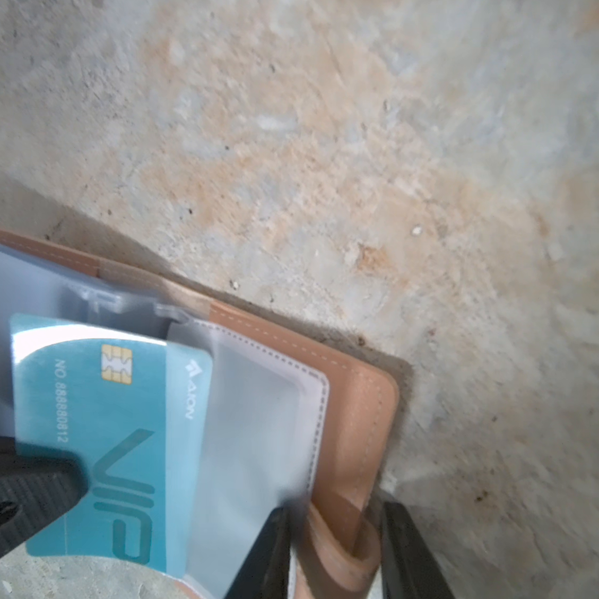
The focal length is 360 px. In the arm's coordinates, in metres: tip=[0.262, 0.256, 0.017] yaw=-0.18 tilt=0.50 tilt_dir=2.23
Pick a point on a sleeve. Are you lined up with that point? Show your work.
Sleeve: pixel (251, 420)
Where the gripper would land: (340, 519)
Error right in the picture ≈ -0.027 m
Error up in the picture ≈ 0.021 m
Picture right, in the arm's axes = (cos(yaw), sin(yaw)) = (cos(-0.18), sin(-0.18)) = (0.984, -0.179)
Picture up, in the arm's axes = (-sin(yaw), cos(yaw)) = (0.179, 0.984)
Move = error right × picture right + error up × picture up = -0.027 × (0.984, -0.179) + 0.021 × (0.179, 0.984) = (-0.023, 0.025) m
Target = tip + move = (0.262, 0.256) + (-0.023, 0.025) = (0.239, 0.281) m
Length of the move = √((-0.023)² + 0.025²) = 0.034 m
Lined up (within 0.02 m)? 0.034 ≥ 0.02, so no
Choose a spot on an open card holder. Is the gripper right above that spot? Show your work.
Open card holder: pixel (357, 409)
Where the gripper would land: (340, 519)
Error right in the picture ≈ 0.004 m
Error up in the picture ≈ 0.029 m
Picture right, in the arm's axes = (cos(yaw), sin(yaw)) = (cos(-0.18), sin(-0.18)) = (0.984, -0.179)
Picture up, in the arm's axes = (-sin(yaw), cos(yaw)) = (0.179, 0.984)
Move = error right × picture right + error up × picture up = 0.004 × (0.984, -0.179) + 0.029 × (0.179, 0.984) = (0.009, 0.028) m
Target = tip + move = (0.262, 0.256) + (0.009, 0.028) = (0.271, 0.284) m
Length of the move = √(0.009² + 0.028²) = 0.029 m
Lined up (within 0.02 m)? 0.029 ≥ 0.02, so no
